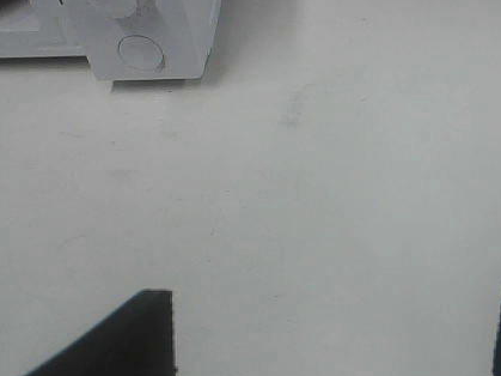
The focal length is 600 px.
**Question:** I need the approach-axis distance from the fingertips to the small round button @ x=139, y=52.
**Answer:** 39.9cm

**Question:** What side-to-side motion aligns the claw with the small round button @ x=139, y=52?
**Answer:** Left by 15.3cm

